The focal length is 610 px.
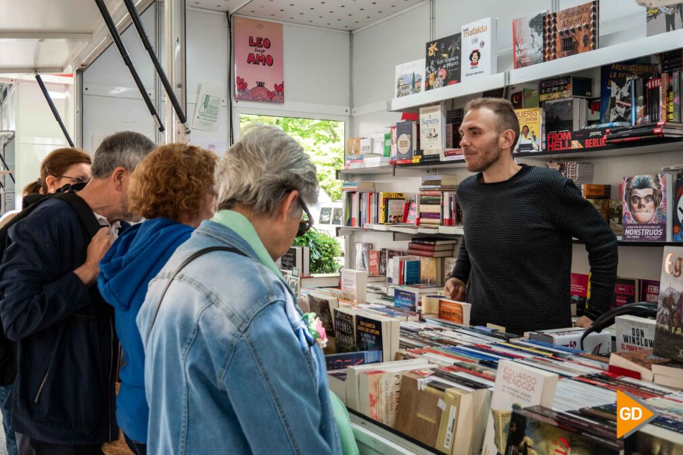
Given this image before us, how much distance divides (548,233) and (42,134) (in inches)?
287

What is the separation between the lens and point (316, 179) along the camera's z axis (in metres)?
1.33

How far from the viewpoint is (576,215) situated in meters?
2.67

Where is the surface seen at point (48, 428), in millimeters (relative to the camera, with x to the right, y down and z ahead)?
(-912, 627, 1907)

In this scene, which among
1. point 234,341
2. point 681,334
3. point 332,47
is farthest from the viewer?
point 332,47

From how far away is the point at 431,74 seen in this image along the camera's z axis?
507cm

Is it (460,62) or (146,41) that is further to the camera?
(460,62)

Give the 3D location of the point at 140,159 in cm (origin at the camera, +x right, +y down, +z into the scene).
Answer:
(-73, -25, 222)

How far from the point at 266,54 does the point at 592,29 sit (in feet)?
12.8

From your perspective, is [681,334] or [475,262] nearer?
[681,334]

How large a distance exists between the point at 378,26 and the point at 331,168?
5009 mm

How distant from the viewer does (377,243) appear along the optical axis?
6.53 meters

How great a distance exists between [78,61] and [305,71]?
2874 millimetres

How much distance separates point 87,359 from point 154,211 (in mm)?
555

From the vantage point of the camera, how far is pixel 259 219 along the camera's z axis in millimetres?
1269

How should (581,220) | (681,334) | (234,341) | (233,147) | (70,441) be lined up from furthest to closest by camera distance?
(581,220), (70,441), (681,334), (233,147), (234,341)

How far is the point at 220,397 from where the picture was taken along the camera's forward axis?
109 cm

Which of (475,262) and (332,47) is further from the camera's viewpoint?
(332,47)

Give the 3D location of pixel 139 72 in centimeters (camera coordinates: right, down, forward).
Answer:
(-211, -162, 640)

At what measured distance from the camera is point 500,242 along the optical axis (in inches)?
109

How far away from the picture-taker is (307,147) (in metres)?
10.8

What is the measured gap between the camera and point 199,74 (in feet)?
21.5

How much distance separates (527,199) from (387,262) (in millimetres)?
3473
